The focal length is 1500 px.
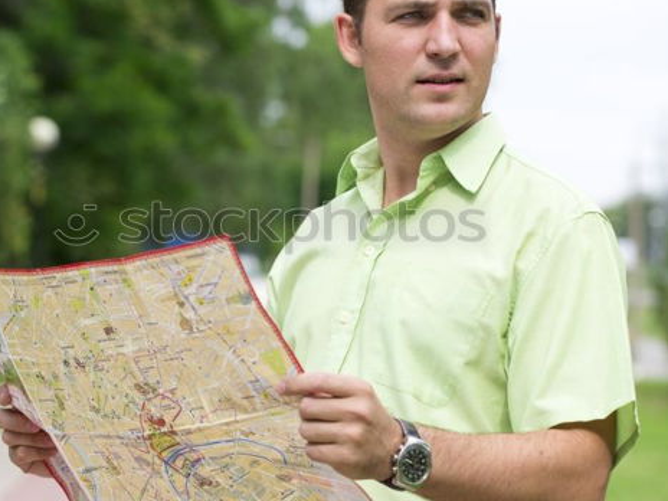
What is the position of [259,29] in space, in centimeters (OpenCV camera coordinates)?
(-134, -401, 2716)

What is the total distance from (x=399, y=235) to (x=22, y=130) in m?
15.4

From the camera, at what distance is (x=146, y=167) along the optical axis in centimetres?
2571

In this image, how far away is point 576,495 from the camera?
203 cm

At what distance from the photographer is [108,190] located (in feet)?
83.0

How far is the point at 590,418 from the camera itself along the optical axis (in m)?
2.03

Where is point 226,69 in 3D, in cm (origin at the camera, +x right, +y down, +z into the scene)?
(-203, -343, 2839)

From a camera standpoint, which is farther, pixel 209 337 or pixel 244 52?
pixel 244 52

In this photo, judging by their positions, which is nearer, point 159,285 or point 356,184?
point 159,285

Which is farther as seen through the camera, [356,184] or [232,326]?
[356,184]

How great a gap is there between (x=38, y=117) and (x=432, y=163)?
20.6 m

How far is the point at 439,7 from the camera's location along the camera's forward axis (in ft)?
7.43

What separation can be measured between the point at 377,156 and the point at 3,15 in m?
22.8

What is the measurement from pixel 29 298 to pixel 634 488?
40.7 feet

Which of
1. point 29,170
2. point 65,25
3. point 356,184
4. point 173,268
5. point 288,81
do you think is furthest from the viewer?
point 288,81

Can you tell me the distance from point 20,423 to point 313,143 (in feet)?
110

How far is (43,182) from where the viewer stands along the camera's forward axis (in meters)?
21.4

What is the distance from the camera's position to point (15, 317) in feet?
6.98

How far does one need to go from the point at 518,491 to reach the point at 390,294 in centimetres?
42

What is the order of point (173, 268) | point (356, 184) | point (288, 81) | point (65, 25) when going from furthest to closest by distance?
point (288, 81)
point (65, 25)
point (356, 184)
point (173, 268)

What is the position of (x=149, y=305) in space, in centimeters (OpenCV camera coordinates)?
(-25, 7, 200)

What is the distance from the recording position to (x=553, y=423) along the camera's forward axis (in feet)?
6.70

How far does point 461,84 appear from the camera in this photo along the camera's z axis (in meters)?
2.28
